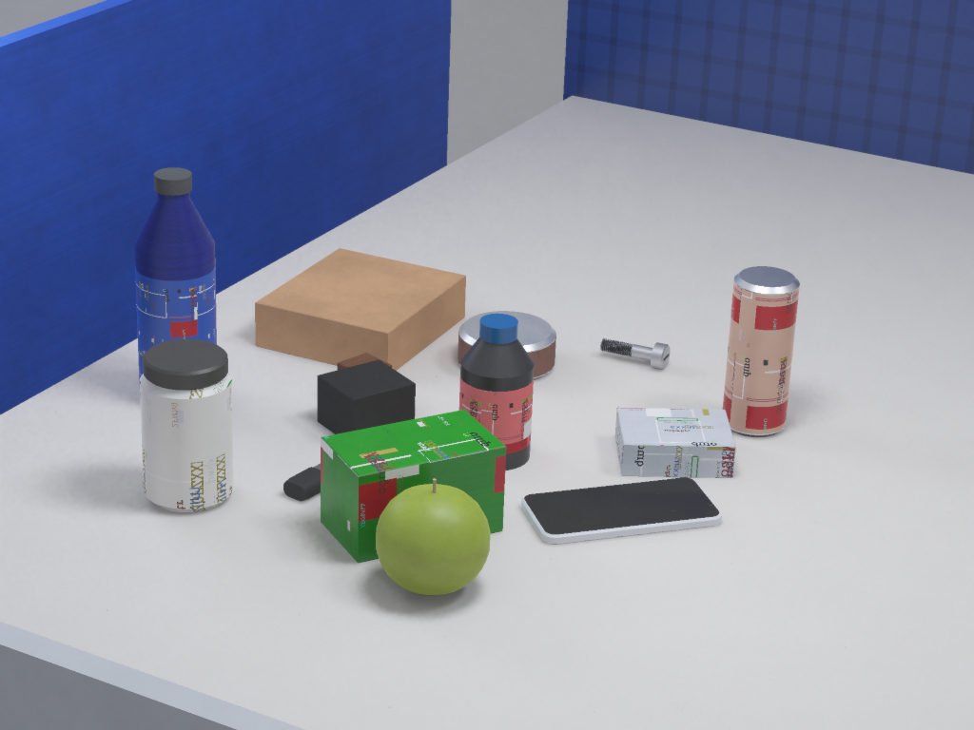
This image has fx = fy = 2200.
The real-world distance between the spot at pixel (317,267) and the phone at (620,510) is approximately 0.5 meters.
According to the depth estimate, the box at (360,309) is 1.9 meters from the camera.
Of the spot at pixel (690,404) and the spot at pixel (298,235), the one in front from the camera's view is the spot at pixel (690,404).
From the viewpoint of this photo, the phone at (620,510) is 1.7 meters away.
